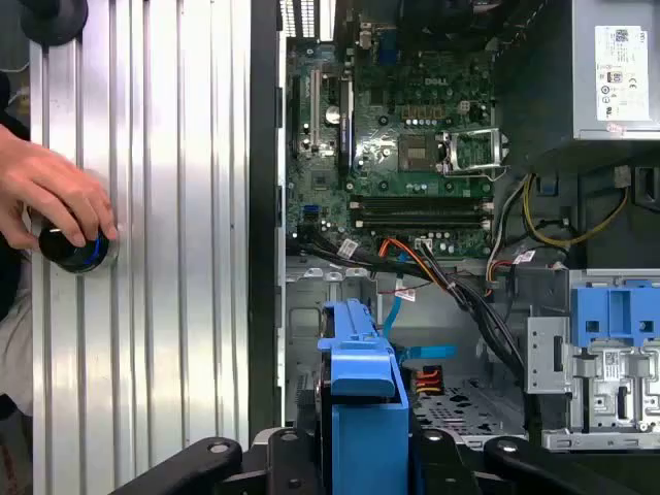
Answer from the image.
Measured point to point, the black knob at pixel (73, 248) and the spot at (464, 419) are 16.9 inches apart.
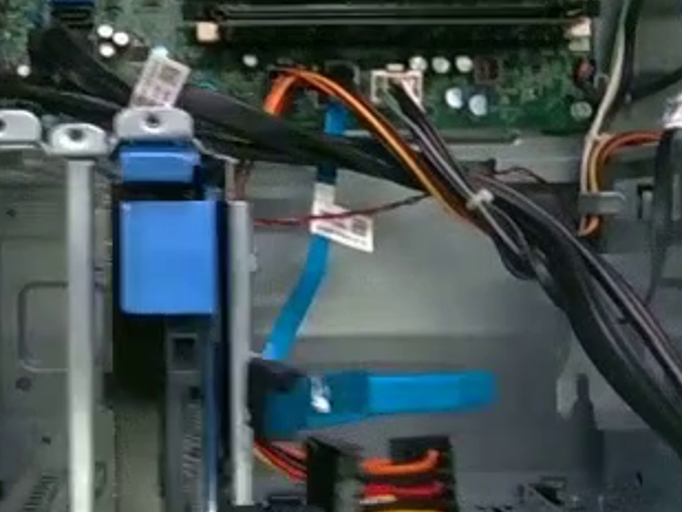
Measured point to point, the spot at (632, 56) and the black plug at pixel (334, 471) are 9.7 inches apart.
